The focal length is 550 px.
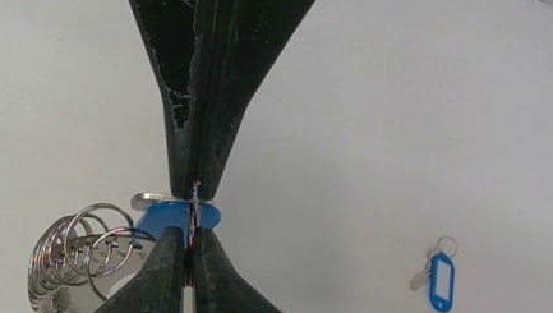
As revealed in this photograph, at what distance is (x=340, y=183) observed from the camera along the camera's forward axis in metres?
0.44

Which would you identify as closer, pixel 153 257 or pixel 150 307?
pixel 150 307

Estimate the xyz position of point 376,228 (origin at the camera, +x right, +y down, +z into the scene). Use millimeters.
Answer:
(74, 56, 437)

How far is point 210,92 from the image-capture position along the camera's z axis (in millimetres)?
117

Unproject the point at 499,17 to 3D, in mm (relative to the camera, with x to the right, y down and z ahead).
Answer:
(261, -165, 704)

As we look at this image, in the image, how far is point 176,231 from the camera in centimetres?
13.6

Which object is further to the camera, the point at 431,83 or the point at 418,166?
the point at 431,83

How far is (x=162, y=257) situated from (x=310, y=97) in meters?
0.36

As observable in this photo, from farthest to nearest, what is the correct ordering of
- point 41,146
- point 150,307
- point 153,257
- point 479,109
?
point 479,109 > point 41,146 > point 153,257 > point 150,307

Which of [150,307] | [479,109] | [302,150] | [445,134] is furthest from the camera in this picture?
[479,109]

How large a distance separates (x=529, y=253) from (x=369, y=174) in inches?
7.25

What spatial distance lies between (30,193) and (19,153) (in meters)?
0.03

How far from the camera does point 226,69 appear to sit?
0.11 m

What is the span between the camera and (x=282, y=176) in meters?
0.41

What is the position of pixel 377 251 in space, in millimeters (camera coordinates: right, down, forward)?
(74, 72, 428)

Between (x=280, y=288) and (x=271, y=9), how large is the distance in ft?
0.94

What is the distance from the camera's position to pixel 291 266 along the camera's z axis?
37.7cm

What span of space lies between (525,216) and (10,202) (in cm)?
46.4

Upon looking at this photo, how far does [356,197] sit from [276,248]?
0.09 metres

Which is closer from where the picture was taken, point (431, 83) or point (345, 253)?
point (345, 253)

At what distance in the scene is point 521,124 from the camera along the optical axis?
0.62 metres

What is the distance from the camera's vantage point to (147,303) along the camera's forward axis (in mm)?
89

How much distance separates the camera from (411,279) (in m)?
0.43
